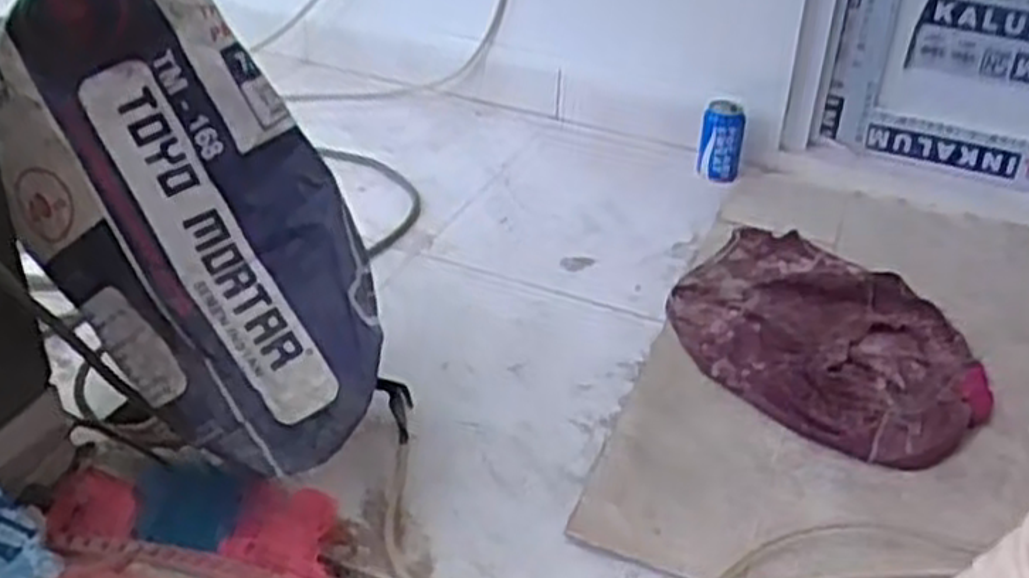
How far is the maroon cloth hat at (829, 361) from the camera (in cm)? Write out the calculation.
Edge pixels: (686, 273), (984, 422)
Real size ≈ 41.4 cm
Size in pixels = √((984 − 686)² + (422 − 273)²) = 333 px
Focal length ≈ 1060 px
Distance from the camera = focal length × real size / size in pixels = 1060 × 41.4 / 333 = 131.8 cm
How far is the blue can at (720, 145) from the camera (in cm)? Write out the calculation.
Edge pixels: (727, 99), (715, 182)
Real size ≈ 13.4 cm
Size in pixels = √((727 − 715)² + (182 − 99)²) = 84 px
Distance from the camera = focal length × real size / size in pixels = 1060 × 13.4 / 84 = 169.1 cm
